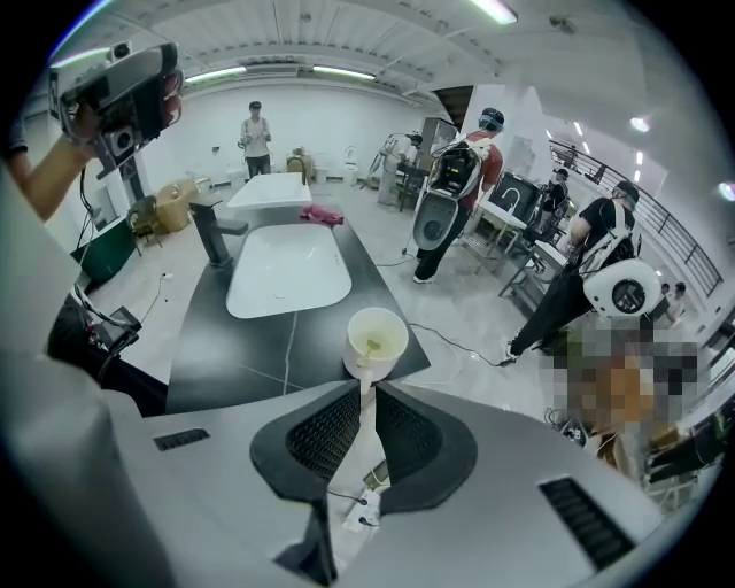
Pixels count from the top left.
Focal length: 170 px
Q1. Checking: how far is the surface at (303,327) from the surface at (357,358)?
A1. Looks like 15.3cm.

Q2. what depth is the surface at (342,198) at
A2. Looks like 320.3cm.

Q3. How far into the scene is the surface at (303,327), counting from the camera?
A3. Roughly 31.4cm.

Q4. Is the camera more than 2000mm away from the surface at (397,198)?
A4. Yes

